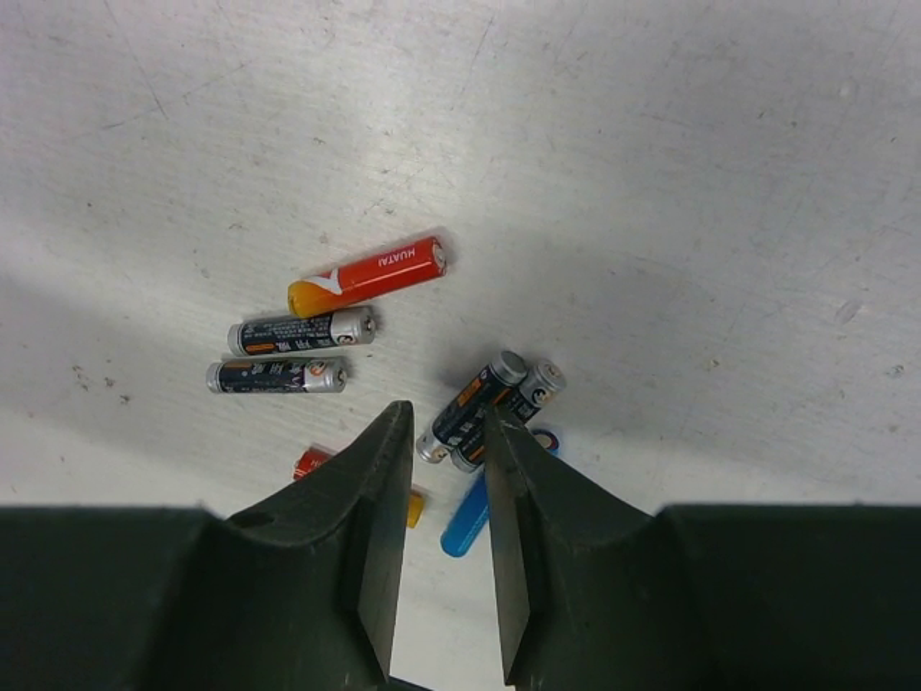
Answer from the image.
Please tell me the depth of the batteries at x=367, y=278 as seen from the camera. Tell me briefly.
The distance from the camera to the batteries at x=367, y=278 is 0.142 m.
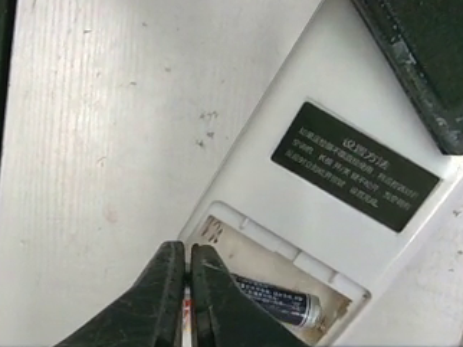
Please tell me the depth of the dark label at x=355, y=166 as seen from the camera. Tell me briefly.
The distance from the camera to the dark label at x=355, y=166 is 0.131 m.
